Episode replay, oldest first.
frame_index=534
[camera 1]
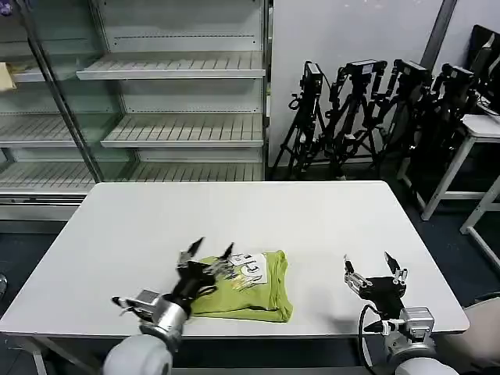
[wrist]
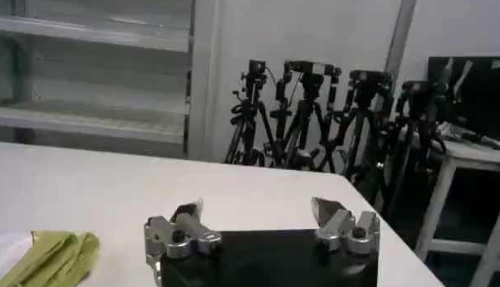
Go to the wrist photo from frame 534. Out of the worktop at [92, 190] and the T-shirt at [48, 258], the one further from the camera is the worktop.
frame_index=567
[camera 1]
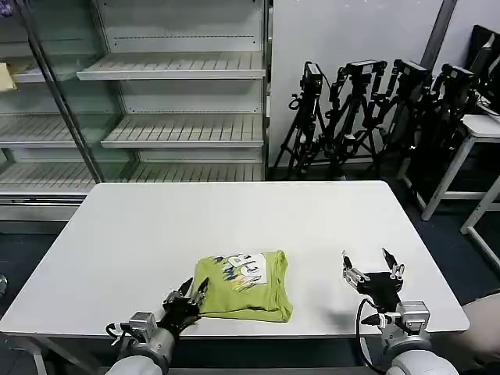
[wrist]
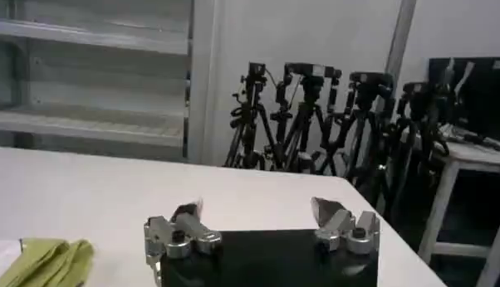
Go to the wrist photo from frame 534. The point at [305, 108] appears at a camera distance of 1.27 m.
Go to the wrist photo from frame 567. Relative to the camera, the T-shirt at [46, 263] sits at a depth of 0.32 m.
